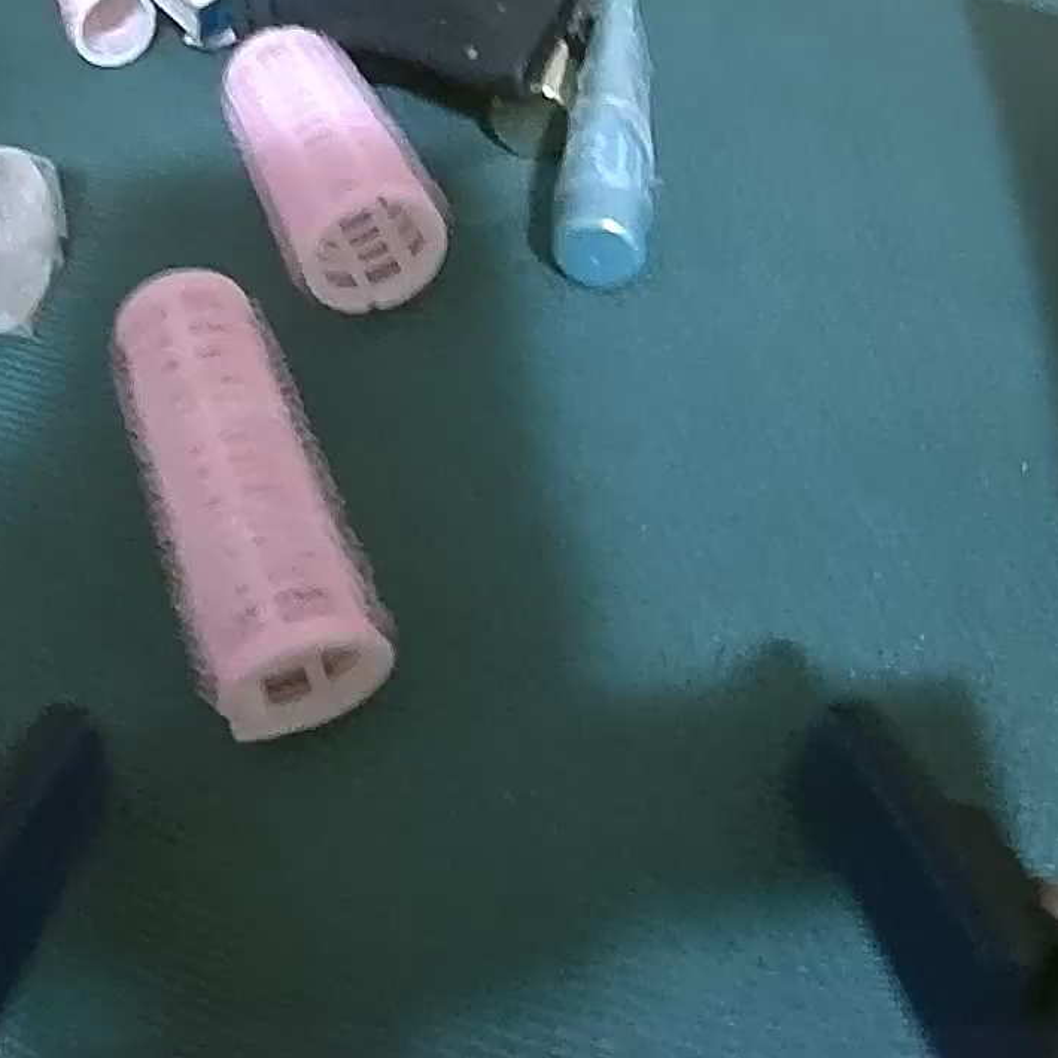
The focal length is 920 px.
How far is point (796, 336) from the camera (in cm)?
16.1
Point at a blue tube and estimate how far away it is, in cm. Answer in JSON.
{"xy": [607, 155], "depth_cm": 16.3}
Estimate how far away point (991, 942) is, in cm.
6.0
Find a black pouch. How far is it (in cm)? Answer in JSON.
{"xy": [467, 0], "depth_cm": 17.7}
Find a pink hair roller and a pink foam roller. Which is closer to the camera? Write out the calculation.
Pink hair roller: pixel (285, 626), depth ≈ 10.4 cm
Pink foam roller: pixel (350, 203), depth ≈ 14.8 cm
Comparison: 10.4 < 14.8
Answer: pink hair roller
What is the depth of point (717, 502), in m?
0.14
